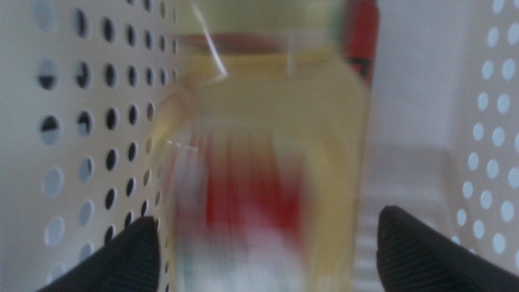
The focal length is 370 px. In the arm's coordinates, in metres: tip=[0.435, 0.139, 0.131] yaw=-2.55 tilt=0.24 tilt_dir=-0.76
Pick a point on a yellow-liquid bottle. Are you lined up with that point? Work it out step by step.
Yellow-liquid bottle: pixel (268, 146)
Spot straight below the gripper: (276, 178)
Gap right in the picture: about -0.004 m
Gap up in the picture: about 0.019 m
Picture right, in the arm's axes = (cos(yaw), sin(yaw)) = (cos(-2.55), sin(-2.55)) = (-0.830, -0.558)
Picture up, in the arm's axes = (-sin(yaw), cos(yaw)) = (0.558, -0.830)
Move = gap right * picture right + gap up * picture up = -0.004 * (-0.830, -0.558) + 0.019 * (0.558, -0.830) = (0.014, -0.014) m
New position = tip + move = (0.435, 0.139) + (0.014, -0.014) = (0.449, 0.125) m
Length of the move = sqrt(0.014^2 + (-0.014)^2) = 0.01980 m
Lined up (within 0.02 m)? 0.01980 < 0.02, so yes
